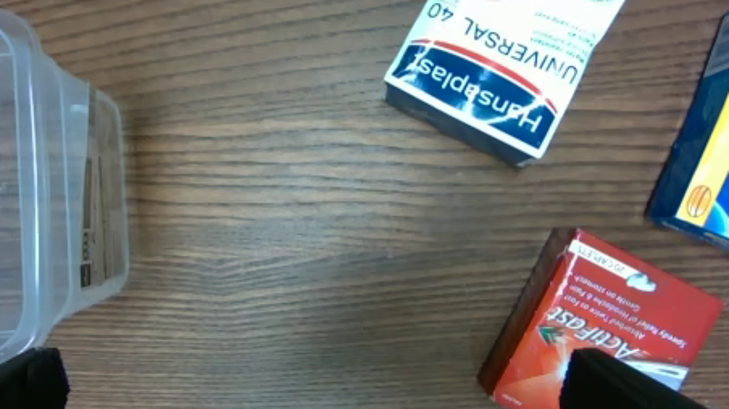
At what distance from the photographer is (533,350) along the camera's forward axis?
244 mm

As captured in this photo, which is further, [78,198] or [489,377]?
[489,377]

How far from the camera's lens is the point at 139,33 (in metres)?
0.28

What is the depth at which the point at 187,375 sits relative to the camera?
0.897 ft

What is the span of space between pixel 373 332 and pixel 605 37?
192 mm

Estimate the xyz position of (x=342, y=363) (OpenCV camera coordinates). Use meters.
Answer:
(-0.012, 0.082, 0.274)

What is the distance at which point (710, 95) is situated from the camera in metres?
0.26

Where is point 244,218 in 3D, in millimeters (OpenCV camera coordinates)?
(-64, 7, 275)

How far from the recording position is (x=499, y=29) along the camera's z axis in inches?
9.50

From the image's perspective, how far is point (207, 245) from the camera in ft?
0.90

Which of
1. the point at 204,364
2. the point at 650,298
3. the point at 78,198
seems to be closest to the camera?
the point at 78,198

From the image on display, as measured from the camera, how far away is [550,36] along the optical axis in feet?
0.78

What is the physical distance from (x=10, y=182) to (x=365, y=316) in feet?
0.69

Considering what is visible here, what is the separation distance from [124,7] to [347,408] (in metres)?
0.25

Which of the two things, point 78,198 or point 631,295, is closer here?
point 78,198

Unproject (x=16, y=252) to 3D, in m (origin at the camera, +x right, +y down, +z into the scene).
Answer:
(-0.195, 0.027, 0.274)

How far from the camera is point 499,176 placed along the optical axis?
27.7 centimetres

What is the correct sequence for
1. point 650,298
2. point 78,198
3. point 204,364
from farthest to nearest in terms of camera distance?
point 204,364 → point 650,298 → point 78,198

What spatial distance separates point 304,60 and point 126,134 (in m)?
0.11

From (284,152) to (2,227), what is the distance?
0.17m

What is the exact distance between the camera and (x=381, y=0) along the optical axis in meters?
0.28

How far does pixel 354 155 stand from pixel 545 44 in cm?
10.4

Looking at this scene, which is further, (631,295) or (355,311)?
(355,311)
